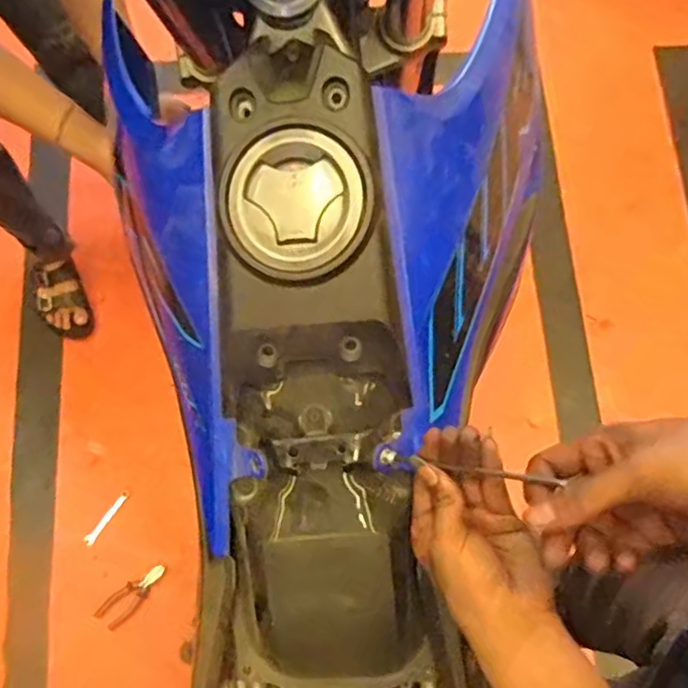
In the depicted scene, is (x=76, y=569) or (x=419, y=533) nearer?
(x=419, y=533)

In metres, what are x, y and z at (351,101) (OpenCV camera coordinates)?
(0.003, -0.150, 0.433)

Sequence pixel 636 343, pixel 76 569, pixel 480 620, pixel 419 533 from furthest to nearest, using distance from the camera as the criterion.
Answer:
1. pixel 636 343
2. pixel 76 569
3. pixel 419 533
4. pixel 480 620

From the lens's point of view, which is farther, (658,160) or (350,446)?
(658,160)

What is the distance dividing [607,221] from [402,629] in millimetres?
1512

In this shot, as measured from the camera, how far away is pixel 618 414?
1.47 metres

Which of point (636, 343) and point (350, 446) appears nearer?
point (350, 446)

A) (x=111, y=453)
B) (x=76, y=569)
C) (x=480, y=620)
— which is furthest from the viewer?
(x=111, y=453)

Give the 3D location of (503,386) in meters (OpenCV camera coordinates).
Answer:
(0.359, 0.106, 1.442)

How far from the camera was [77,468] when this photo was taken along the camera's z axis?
131.7cm

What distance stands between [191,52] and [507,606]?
54.4 cm

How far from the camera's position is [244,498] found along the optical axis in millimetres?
487

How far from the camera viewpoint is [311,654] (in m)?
0.49

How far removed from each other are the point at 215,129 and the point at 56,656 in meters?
1.15

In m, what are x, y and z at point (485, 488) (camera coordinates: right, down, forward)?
(0.095, 0.099, 0.415)

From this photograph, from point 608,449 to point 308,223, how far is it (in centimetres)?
23.2

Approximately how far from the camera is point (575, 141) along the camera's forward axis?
1.78 meters

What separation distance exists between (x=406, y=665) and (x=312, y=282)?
0.32m

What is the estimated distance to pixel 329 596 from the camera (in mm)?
466

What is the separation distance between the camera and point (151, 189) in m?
0.51

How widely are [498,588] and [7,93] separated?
748 mm

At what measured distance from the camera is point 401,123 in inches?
18.18

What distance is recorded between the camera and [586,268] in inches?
69.57
